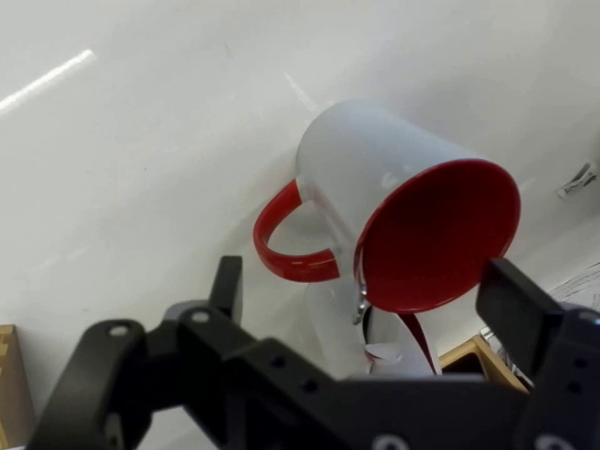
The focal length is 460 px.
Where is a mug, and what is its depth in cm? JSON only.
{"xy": [416, 200], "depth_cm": 27.4}
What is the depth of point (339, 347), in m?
0.31
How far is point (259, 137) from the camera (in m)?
0.29
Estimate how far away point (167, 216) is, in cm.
29.7
